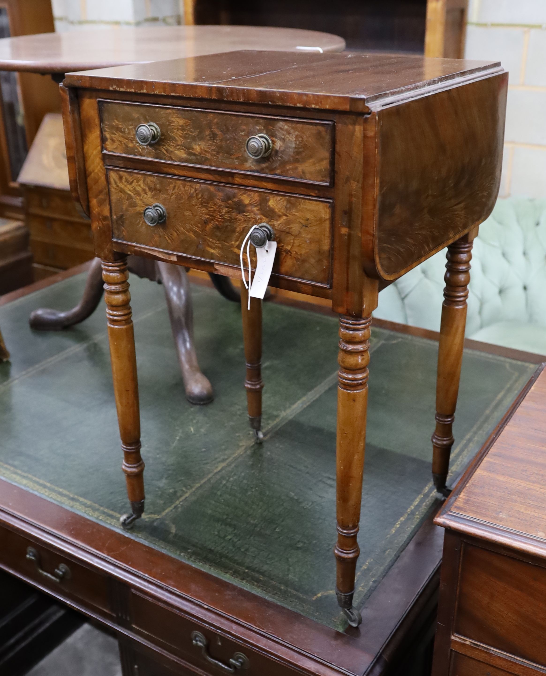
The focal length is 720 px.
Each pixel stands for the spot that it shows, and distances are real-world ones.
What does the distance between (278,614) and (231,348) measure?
3.20ft

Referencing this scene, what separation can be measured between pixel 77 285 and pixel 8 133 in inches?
57.6

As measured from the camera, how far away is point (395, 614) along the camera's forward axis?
109cm

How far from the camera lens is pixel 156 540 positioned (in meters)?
1.26

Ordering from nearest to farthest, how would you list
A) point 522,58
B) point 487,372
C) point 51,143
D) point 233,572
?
point 233,572, point 487,372, point 522,58, point 51,143

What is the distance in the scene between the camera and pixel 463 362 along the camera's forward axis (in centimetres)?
183

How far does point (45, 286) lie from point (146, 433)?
97 centimetres

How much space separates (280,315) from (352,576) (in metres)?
1.21

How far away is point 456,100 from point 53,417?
1131 mm

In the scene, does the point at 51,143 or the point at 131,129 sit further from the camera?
the point at 51,143

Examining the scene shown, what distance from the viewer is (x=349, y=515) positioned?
3.34ft

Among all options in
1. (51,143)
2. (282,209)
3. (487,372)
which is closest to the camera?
(282,209)

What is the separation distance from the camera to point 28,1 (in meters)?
3.10

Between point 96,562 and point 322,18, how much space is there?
2.09m

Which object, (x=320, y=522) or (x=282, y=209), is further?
(x=320, y=522)

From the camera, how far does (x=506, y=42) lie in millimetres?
2203

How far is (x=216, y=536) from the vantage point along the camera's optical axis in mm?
1275

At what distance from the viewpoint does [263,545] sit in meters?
1.25

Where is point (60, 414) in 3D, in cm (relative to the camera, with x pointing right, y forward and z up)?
(-49, 166, -18)

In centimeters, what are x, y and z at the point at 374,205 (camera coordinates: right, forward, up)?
(12, 83, 15)

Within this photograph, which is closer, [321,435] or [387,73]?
[387,73]

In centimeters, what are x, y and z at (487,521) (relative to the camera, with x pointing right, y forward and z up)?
(24, 81, -21)

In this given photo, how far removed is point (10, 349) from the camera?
6.48 feet
